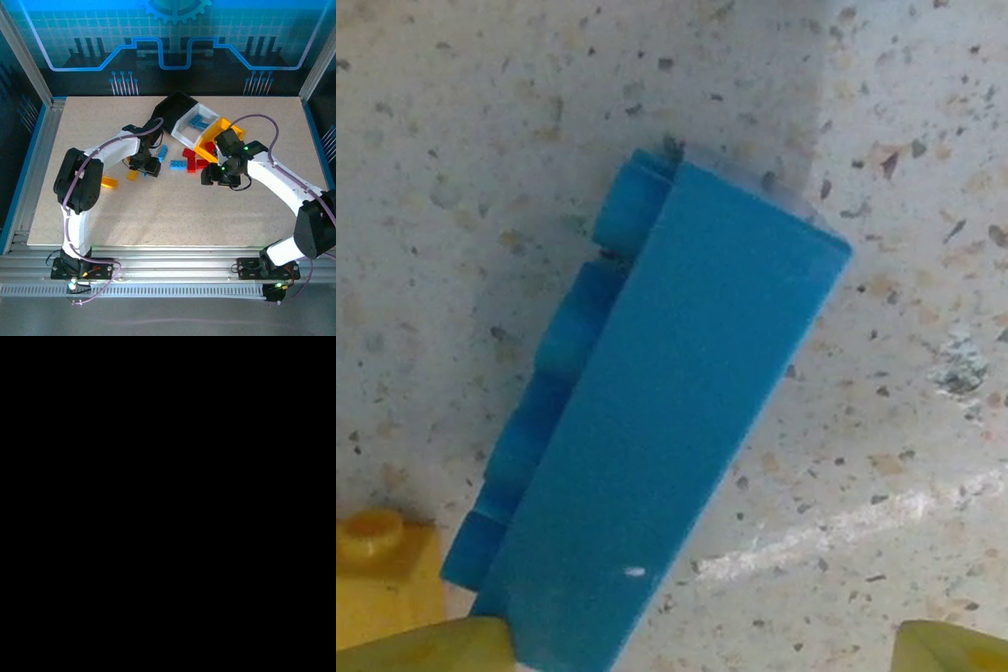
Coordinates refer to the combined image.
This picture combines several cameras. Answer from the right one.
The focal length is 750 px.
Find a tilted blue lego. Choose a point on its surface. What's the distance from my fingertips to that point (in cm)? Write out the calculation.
Where the fingertips would meet: at (697, 657), depth ≈ 9.3 cm
Tilted blue lego: at (651, 413), depth ≈ 8.6 cm
Ahead = object depth - fingertip depth = 8.6 - 9.3 = -0.7 cm
Right of the fingertips ≈ -0.5 cm
Down from the fingertips ≈ -3.1 cm
Straight-line distance = √(ahead² + right² + down²) = √((-0.7)² + (-0.5)² + (-3.1)²) = 3.2 cm
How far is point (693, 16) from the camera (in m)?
0.094
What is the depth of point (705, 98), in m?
0.098
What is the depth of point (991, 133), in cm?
9.9
